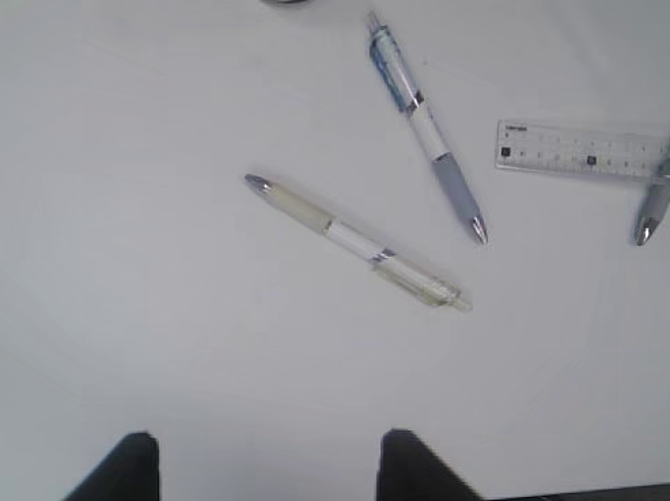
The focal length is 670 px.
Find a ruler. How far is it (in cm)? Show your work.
Pixel: (529, 145)
Edges: (496, 143), (662, 159)
Size in pixels = √((662 - 496)² + (159 - 143)²) = 167 px
Physical size ≈ 10.1 cm
Depth = focal length · physical size / size in pixels = 670 · 10.1 / 167 = 40.5 cm
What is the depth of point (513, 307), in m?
0.387
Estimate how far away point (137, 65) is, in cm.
37.9
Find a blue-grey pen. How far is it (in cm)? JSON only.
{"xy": [386, 57], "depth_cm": 38.4}
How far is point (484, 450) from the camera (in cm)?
37.8
